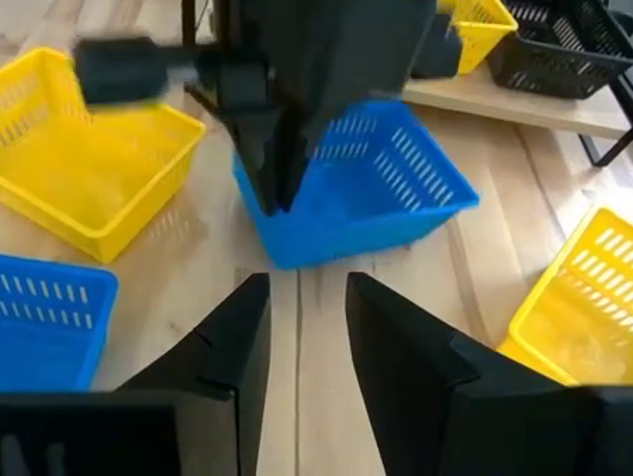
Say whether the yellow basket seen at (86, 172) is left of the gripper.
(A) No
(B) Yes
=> B
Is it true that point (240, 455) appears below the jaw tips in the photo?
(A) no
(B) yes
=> B
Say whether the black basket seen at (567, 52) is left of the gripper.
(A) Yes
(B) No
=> B
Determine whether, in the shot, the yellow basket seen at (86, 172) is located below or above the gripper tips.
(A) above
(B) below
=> A
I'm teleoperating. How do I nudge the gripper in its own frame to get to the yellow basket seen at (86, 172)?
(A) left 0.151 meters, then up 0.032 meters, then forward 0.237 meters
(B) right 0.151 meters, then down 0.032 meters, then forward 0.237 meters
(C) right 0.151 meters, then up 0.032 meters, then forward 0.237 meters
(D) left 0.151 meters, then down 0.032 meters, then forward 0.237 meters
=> D
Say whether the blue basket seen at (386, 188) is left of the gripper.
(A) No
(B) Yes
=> A
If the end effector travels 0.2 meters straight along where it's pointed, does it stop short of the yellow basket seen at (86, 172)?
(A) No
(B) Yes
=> B
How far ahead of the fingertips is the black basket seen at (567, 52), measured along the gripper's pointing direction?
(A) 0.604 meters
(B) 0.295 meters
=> B
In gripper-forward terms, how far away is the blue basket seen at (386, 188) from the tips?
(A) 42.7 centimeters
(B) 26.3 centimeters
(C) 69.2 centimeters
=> B
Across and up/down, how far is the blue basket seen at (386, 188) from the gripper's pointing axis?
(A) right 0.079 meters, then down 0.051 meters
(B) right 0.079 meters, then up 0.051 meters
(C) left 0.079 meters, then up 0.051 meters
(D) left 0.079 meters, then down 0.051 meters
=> A
